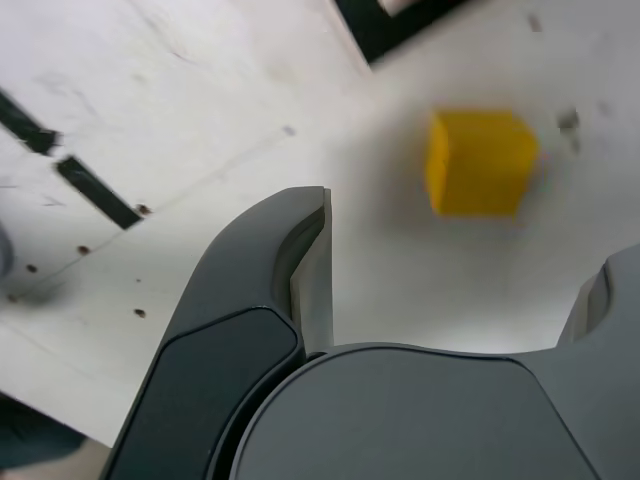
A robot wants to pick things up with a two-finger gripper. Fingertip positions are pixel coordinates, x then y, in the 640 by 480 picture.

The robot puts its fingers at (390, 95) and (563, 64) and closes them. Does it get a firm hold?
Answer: No

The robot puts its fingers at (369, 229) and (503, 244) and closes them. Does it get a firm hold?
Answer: No

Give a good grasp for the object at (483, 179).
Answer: [[389, 158], [546, 163]]

